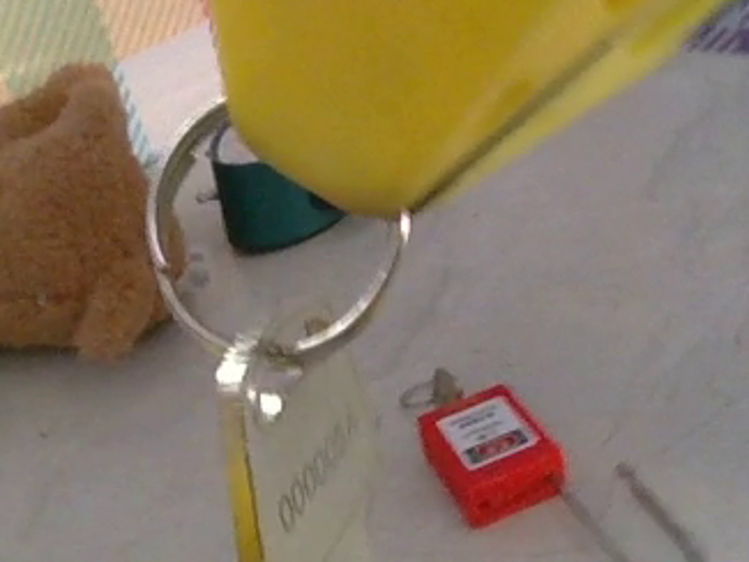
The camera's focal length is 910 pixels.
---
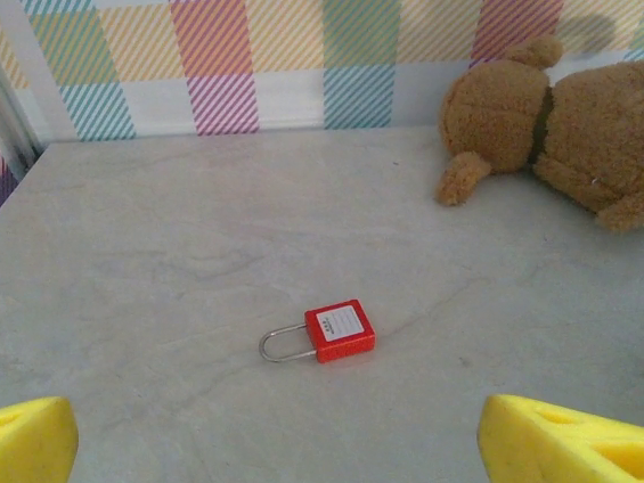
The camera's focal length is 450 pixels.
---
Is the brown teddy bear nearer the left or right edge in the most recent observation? right
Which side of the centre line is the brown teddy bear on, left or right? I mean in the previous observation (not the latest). left
